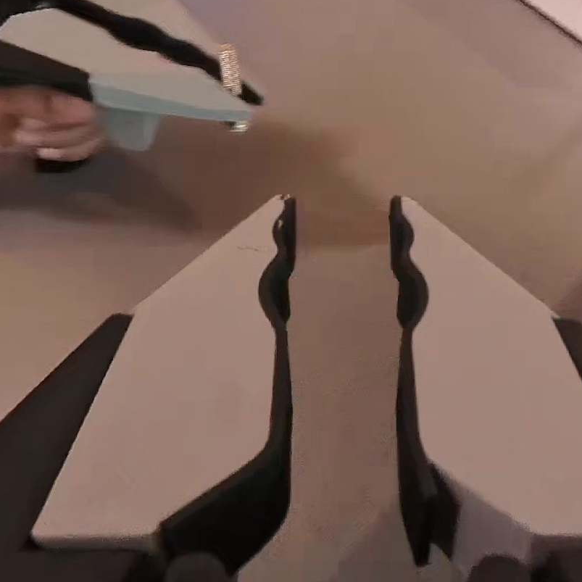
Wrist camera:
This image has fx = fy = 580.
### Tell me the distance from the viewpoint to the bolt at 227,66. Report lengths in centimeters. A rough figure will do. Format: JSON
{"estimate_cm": 24}

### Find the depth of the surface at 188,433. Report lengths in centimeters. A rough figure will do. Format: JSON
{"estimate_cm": 8}

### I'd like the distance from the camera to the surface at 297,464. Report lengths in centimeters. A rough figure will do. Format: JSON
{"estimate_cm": 27}

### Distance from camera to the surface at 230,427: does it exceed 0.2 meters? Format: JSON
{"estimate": false}

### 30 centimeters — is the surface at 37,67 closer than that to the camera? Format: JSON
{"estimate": true}

